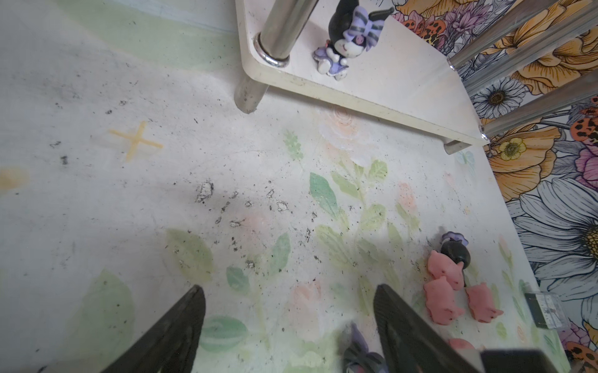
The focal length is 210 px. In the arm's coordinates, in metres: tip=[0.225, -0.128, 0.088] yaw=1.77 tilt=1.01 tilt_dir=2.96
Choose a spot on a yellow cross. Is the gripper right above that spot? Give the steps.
Yellow cross: pixel (135, 139)
Going straight down, the gripper lands at: (236, 294)
Gap right in the picture ≈ -0.086 m
Gap up in the picture ≈ 0.098 m
Picture right, in the arm's axes = (cos(yaw), sin(yaw)) = (cos(1.77), sin(1.77)) = (-0.198, 0.980)
Picture up, in the arm's axes = (-sin(yaw), cos(yaw)) = (-0.980, -0.198)
Move = gap right × picture right + gap up × picture up = -0.086 × (-0.198, 0.980) + 0.098 × (-0.980, -0.198) = (-0.079, -0.104) m
Goal = tip + move = (0.225, -0.128) + (-0.079, -0.104) = (0.146, -0.232) m
Length of the move = √((-0.079)² + (-0.104)²) = 0.131 m
Lined up (within 0.02 m)? 0.131 ≥ 0.02, so no
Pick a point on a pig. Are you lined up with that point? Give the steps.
Pig: pixel (441, 306)
Going straight down, the gripper lands at: (236, 294)
Gap right in the picture ≈ 0.241 m
Gap up in the picture ≈ -0.017 m
Picture right, in the arm's axes = (cos(yaw), sin(yaw)) = (cos(1.77), sin(1.77)) = (-0.198, 0.980)
Picture up, in the arm's axes = (-sin(yaw), cos(yaw)) = (-0.980, -0.198)
Move = gap right × picture right + gap up × picture up = 0.241 × (-0.198, 0.980) + (-0.017) × (-0.980, -0.198) = (-0.031, 0.240) m
Goal = tip + move = (0.225, -0.128) + (-0.031, 0.240) = (0.194, 0.112) m
Length of the move = √((-0.031)² + 0.240²) = 0.242 m
Lined up (within 0.02 m)? 0.242 ≥ 0.02, so no
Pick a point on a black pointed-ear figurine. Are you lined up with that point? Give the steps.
Black pointed-ear figurine: pixel (353, 26)
Going straight down, the gripper lands at: (236, 294)
Gap right in the picture ≈ 0.033 m
Gap up in the picture ≈ 0.165 m
Picture right, in the arm's axes = (cos(yaw), sin(yaw)) = (cos(1.77), sin(1.77)) = (-0.198, 0.980)
Picture up, in the arm's axes = (-sin(yaw), cos(yaw)) = (-0.980, -0.198)
Move = gap right × picture right + gap up × picture up = 0.033 × (-0.198, 0.980) + 0.165 × (-0.980, -0.198) = (-0.168, 0.000) m
Goal = tip + move = (0.225, -0.128) + (-0.168, 0.000) = (0.057, -0.128) m
Length of the move = √((-0.168)² + 0.000²) = 0.168 m
Lined up (within 0.02 m)? 0.168 ≥ 0.02, so no
